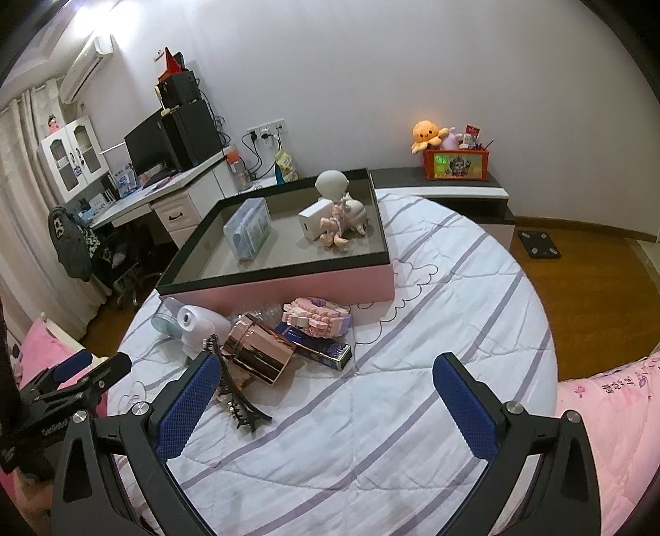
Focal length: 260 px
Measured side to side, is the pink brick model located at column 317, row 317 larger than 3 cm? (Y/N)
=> Y
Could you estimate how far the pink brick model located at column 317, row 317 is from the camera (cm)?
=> 20.3 cm
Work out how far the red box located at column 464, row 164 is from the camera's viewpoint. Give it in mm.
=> 963 mm
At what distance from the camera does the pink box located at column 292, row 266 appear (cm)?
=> 22.7 cm
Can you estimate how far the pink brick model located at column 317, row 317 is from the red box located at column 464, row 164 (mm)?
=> 1156 mm
